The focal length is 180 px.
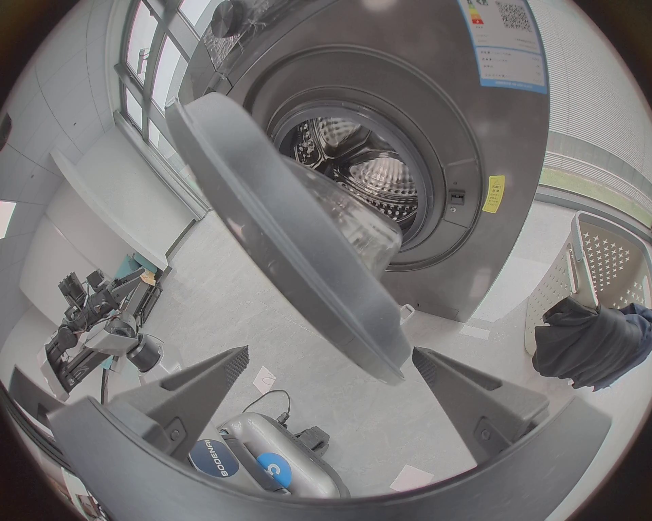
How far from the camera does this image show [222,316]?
1.001m

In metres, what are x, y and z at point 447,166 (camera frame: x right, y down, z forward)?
(0.145, -0.113, 0.170)

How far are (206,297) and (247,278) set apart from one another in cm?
46.0

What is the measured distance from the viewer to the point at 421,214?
0.820ft

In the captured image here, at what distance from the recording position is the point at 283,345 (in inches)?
27.68

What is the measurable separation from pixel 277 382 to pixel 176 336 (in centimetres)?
117.6

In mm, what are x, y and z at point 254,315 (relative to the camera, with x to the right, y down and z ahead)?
(-382, 293, 882)

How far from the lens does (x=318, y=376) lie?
566 millimetres

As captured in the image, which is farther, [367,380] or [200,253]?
[200,253]

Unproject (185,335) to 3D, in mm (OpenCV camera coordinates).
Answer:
(-1063, 574, 1059)

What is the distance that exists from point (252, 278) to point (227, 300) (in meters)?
0.242

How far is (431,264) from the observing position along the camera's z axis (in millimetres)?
325

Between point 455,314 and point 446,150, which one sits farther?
point 455,314

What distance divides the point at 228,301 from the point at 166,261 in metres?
2.266

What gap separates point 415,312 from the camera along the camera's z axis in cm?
55.7

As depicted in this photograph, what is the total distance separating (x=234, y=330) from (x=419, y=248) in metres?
0.984

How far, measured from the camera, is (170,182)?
244.4cm

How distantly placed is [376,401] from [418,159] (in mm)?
616

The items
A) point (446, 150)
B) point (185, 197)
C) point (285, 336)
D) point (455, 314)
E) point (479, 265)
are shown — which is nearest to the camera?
point (446, 150)

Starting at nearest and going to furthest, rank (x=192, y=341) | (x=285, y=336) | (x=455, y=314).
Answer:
(x=455, y=314) → (x=285, y=336) → (x=192, y=341)

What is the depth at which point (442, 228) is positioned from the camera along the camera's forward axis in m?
0.248

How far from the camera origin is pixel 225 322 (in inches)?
37.46

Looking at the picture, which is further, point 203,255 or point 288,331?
point 203,255
